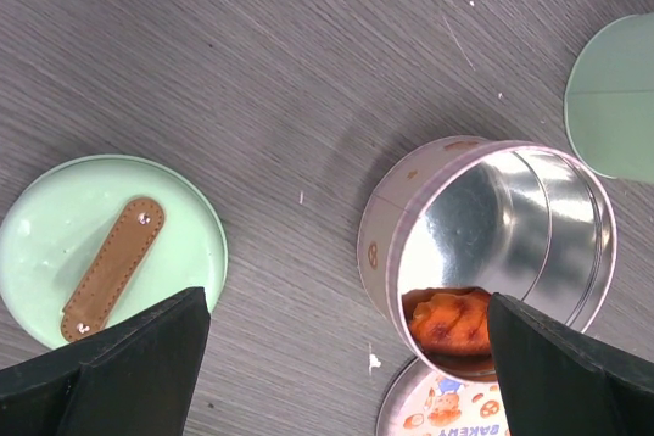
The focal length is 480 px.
Which thirds line could the printed round lid at pixel (451, 432) reach without crossing the centre of the frame: right or left?
a) right b) left
Answer:
a) right
Suppose you skip the mint-green lid at pixel (49, 219) except when it is farther from the camera than the printed round lid at pixel (451, 432). Do you skip the mint-green lid at pixel (49, 219)?
a) no b) yes
Answer:
b) yes
Camera's view: is rightward or leftward the way to push the printed round lid at pixel (451, 432) so it ends up touching the mint-green lid at pixel (49, 219)?
a) leftward b) rightward
Answer:
a) leftward
Would a camera move just long enough to touch the mint-green lid at pixel (49, 219) be too short to touch the printed round lid at pixel (451, 432)?
a) no b) yes
Answer:
b) yes
